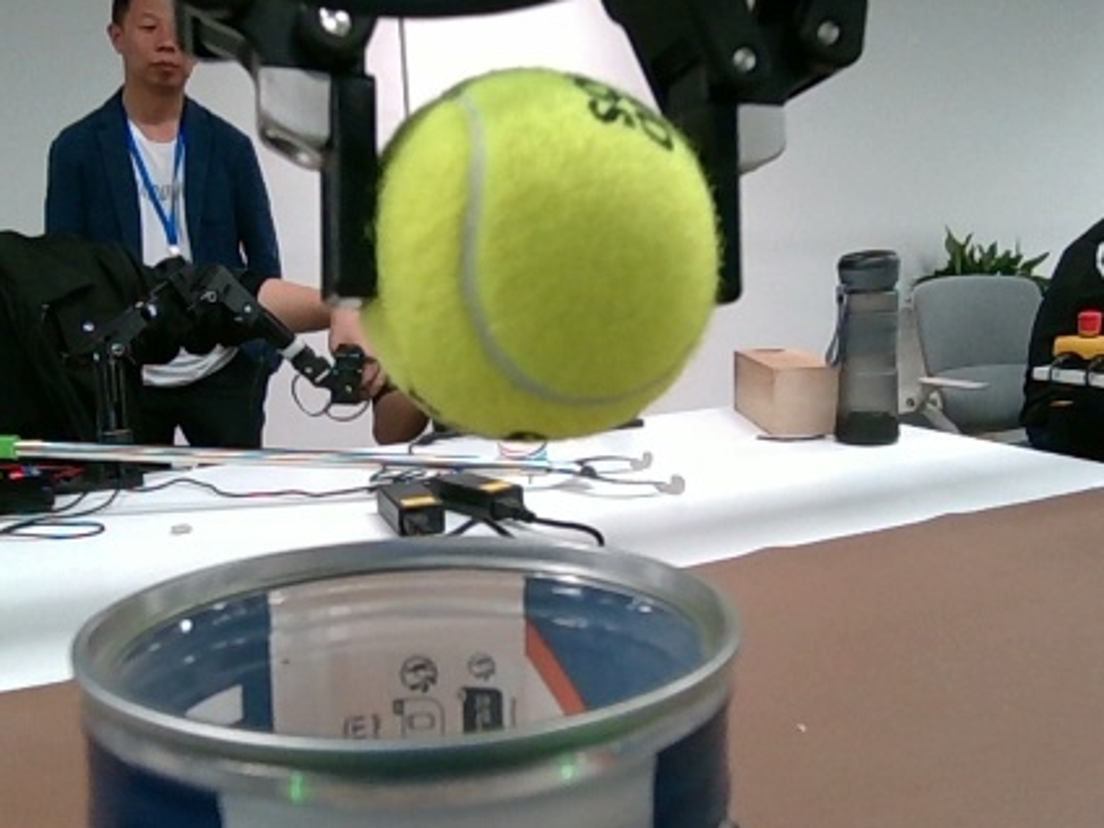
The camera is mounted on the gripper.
Given the location of the ball @ <545, 253>, what camera-frame translation (left/right, up/down, forward/back) would bring the can @ <407, 811> to it? I need it in centimetres. A rough figure will do. Answer: 2 centimeters to the right / 7 centimeters up / 11 centimeters forward
Is the ball narrow enough for the robot's fingers, which open to 2.9 centimeters? Answer: no
